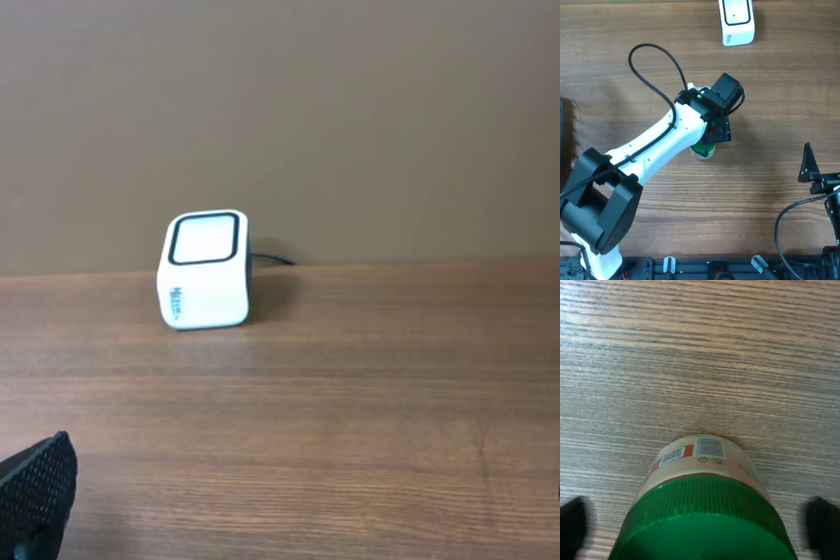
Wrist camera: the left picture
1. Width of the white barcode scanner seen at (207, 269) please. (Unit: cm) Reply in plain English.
A grasp on the white barcode scanner seen at (207, 269) requires a jaw opening of about 9.4 centimeters.
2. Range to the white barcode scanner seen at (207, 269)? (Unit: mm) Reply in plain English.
Measured from the camera, the white barcode scanner seen at (207, 269) is 504 millimeters away.
